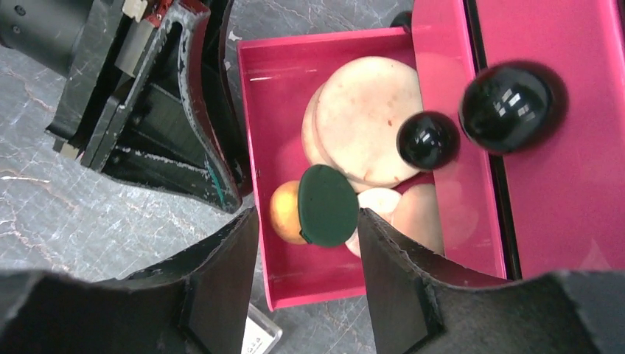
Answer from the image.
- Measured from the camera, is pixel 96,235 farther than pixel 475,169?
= Yep.
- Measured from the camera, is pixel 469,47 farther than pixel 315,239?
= Nope.
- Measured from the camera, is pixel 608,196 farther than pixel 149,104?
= Nope.
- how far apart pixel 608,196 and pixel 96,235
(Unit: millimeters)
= 289
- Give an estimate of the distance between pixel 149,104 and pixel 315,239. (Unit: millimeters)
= 115
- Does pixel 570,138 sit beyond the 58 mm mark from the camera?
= Yep.
